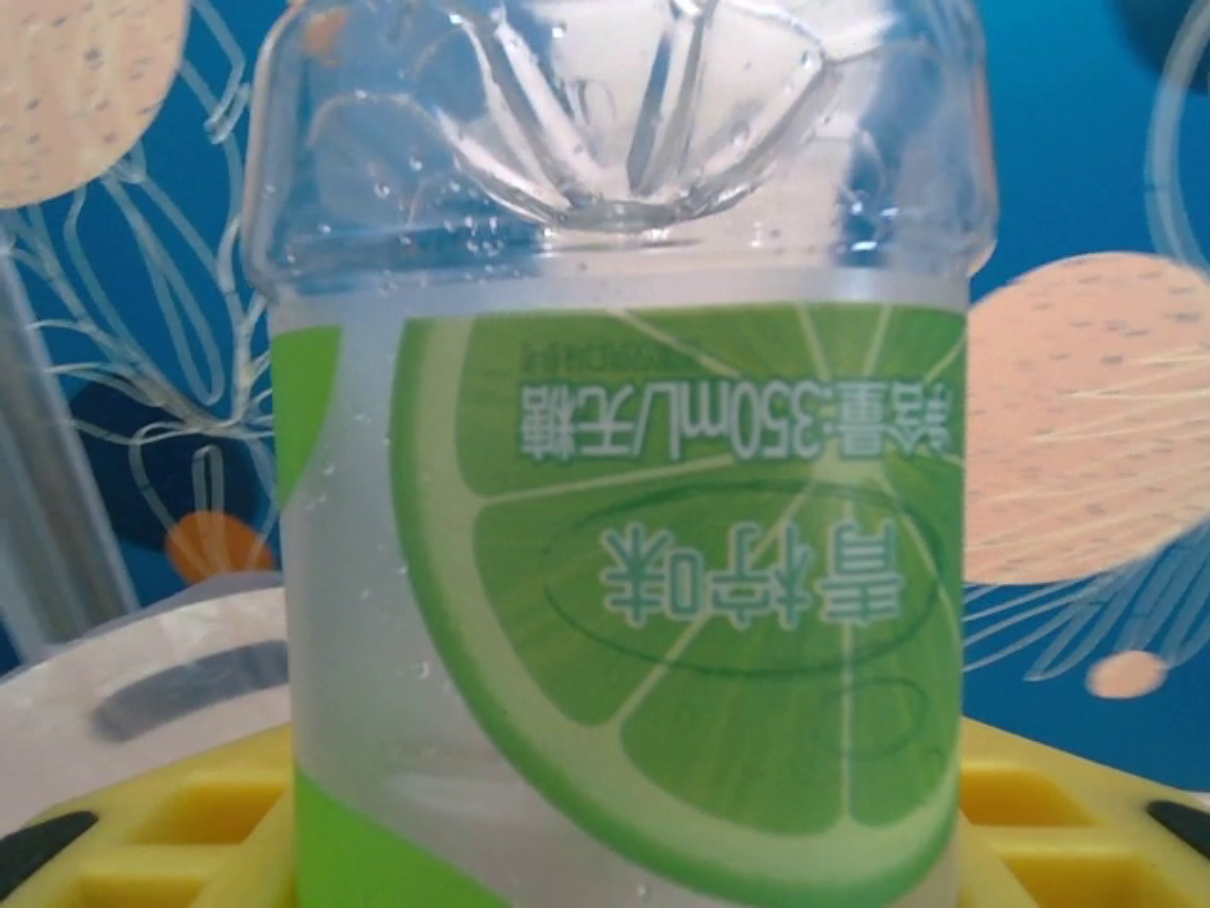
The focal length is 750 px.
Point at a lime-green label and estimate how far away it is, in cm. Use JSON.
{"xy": [683, 519], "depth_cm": 5.3}
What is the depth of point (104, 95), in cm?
30.3
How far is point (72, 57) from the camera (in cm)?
29.7
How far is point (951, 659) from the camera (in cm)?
6.0
